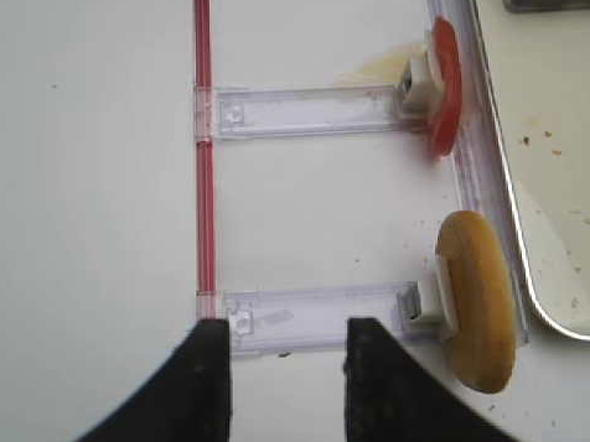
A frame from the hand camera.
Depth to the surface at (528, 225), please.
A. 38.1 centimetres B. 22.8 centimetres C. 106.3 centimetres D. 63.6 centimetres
A
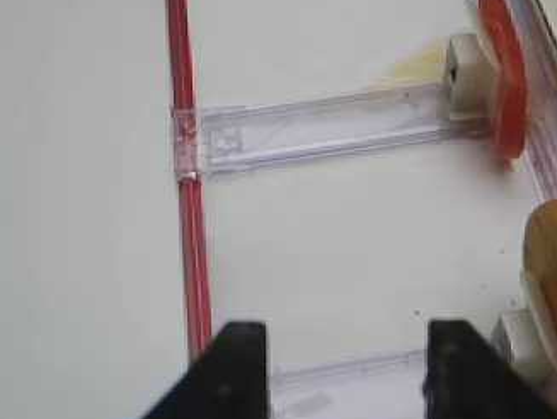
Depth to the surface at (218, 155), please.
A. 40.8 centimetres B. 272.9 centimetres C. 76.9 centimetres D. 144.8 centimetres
A
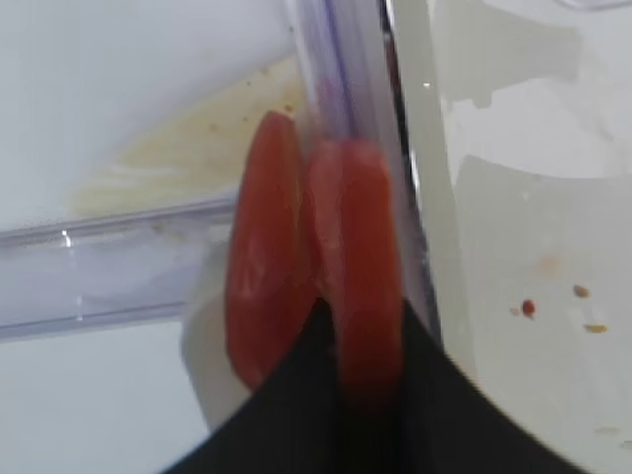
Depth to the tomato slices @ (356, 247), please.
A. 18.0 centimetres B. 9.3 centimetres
B
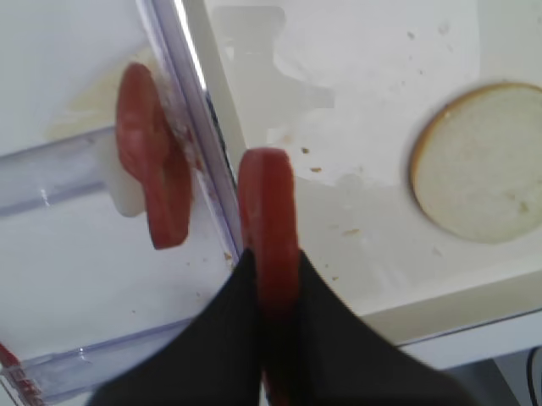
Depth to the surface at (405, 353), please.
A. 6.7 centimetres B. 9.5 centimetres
A
